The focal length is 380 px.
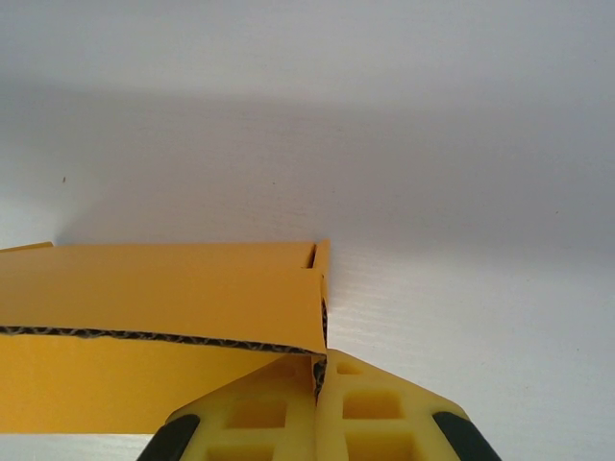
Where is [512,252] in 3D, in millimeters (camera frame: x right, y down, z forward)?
(105, 12, 193)

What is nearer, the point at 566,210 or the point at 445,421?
the point at 445,421

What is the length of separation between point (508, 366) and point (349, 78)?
172mm

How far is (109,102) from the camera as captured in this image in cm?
20.6

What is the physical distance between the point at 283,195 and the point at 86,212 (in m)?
0.109

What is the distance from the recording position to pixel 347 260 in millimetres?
197

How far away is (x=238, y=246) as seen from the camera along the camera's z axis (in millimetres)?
195

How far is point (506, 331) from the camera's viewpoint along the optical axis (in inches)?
7.54

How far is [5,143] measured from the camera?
20.8 centimetres

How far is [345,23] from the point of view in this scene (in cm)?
20.2

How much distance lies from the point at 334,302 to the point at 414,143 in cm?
9.3

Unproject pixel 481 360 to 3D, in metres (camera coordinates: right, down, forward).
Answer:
(0.089, 0.067, 0.191)

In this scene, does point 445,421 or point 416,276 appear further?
point 416,276

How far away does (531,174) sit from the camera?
0.636ft

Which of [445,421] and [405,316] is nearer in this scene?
[445,421]

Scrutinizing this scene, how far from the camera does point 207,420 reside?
0.063 metres

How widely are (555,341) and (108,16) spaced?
0.977 ft

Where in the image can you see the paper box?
(163,288)
